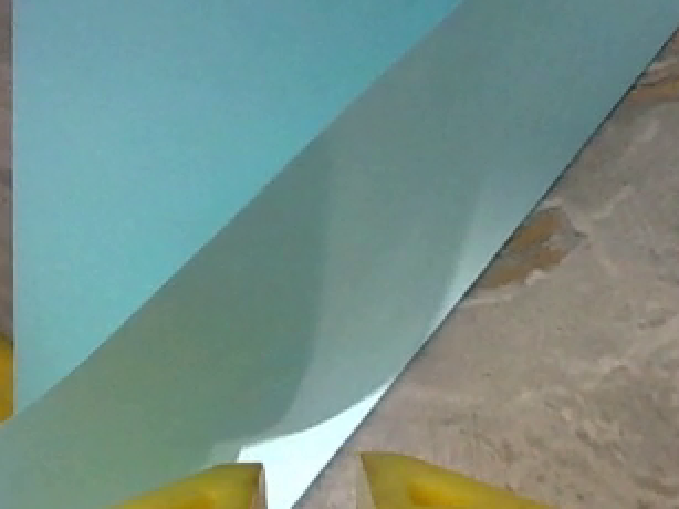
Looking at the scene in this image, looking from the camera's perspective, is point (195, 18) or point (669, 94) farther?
point (195, 18)

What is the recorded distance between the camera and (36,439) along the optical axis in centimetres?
11.5

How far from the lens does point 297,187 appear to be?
0.330 ft

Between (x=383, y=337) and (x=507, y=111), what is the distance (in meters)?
0.032

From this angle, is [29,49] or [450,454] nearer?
[450,454]

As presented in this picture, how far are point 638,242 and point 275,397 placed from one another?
0.049m

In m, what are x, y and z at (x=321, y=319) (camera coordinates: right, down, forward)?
(-0.002, 0.008, 0.107)

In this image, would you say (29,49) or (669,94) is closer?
(669,94)

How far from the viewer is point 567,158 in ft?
0.298

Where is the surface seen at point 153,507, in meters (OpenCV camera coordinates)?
(-0.017, 0.023, 0.081)

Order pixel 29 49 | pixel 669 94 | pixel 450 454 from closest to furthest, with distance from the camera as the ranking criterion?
pixel 669 94
pixel 450 454
pixel 29 49

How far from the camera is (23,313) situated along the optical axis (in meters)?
0.149

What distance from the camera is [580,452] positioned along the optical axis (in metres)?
0.095

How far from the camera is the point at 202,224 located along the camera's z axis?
121 mm

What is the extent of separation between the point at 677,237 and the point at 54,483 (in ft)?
0.272

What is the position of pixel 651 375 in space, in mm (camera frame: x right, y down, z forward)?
(31, 12, 89)

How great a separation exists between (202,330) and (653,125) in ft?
0.190

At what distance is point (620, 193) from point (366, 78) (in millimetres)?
32

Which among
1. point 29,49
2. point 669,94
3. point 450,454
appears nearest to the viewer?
point 669,94

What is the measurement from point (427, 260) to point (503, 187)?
1.3 centimetres

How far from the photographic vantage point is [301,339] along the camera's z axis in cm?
10.8

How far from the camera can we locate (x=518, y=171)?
0.093 meters

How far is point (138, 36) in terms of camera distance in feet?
0.405
